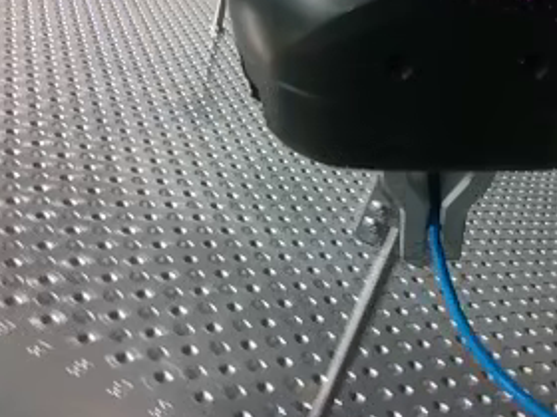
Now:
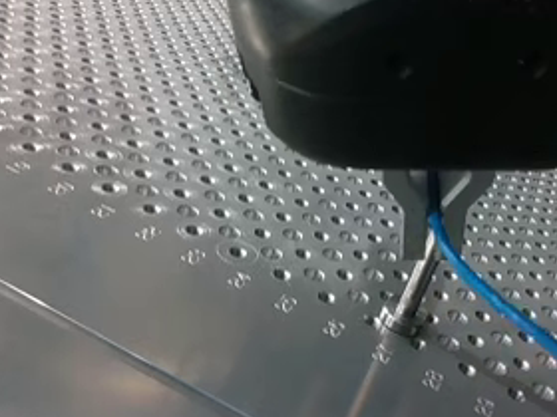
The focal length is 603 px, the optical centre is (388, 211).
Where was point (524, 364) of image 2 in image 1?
out of view
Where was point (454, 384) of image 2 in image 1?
out of view
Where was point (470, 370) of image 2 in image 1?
out of view
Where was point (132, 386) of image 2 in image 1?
out of view
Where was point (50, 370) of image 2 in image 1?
out of view
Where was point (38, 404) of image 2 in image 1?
out of view
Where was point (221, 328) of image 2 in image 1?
out of view
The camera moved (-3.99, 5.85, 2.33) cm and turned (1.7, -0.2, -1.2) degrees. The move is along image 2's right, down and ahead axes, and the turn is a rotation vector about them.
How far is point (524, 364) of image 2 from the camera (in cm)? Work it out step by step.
Match in image 1: out of view, so can't triangulate
Estimated depth ≈ 24.5 cm
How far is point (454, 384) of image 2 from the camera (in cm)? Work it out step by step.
Match in image 1: out of view, so can't triangulate
Estimated depth ≈ 21.7 cm
